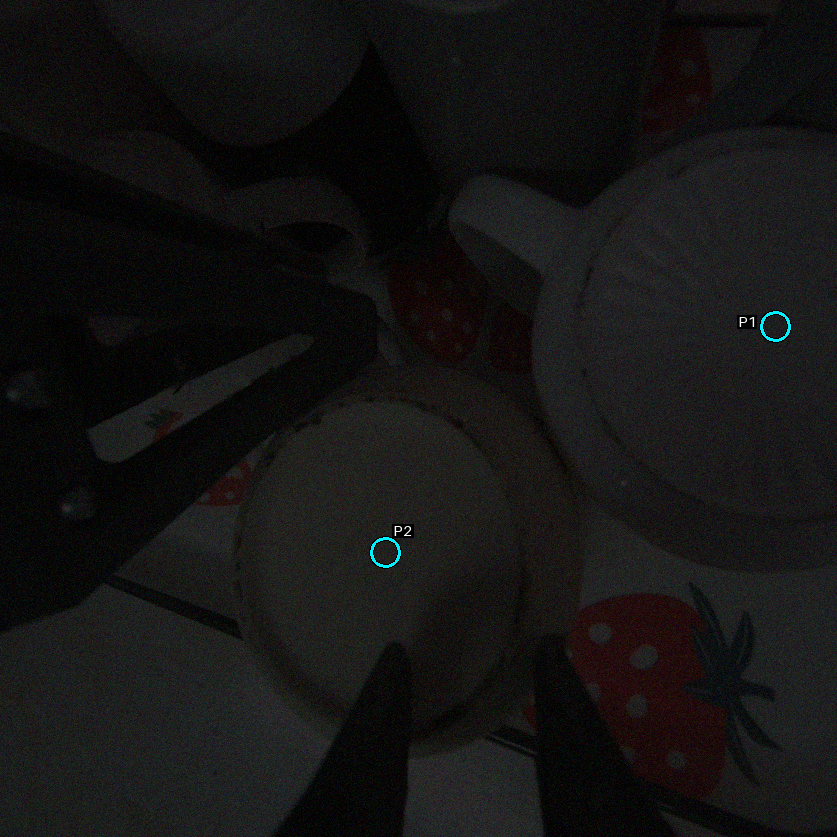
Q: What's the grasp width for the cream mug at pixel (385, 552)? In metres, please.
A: 0.08
